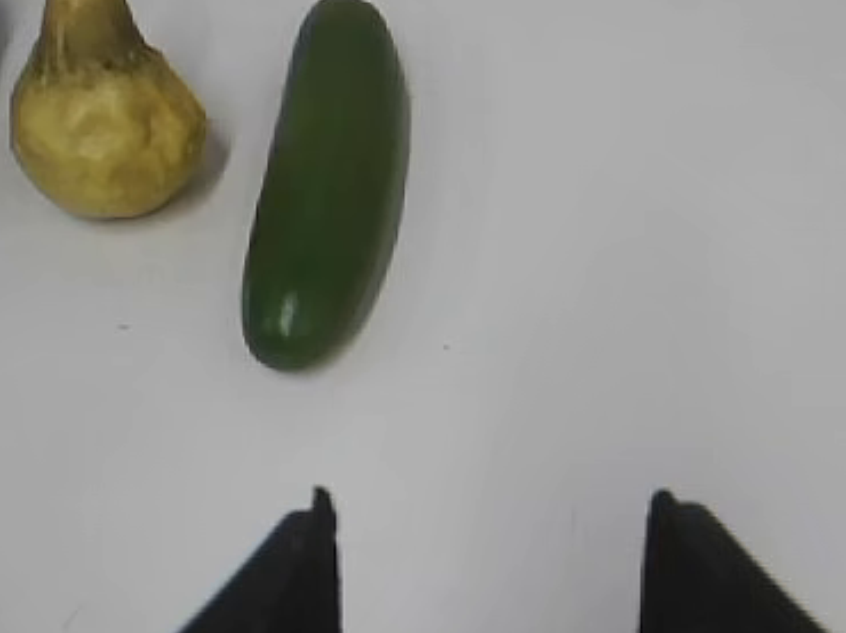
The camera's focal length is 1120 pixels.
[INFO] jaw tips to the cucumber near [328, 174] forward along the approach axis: 28.9 centimeters
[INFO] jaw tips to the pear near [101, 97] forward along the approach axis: 29.6 centimeters
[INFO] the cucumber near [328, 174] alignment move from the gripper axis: Left 5.3 centimeters; down 3.5 centimeters
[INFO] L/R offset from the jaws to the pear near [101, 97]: Left 13.0 centimeters
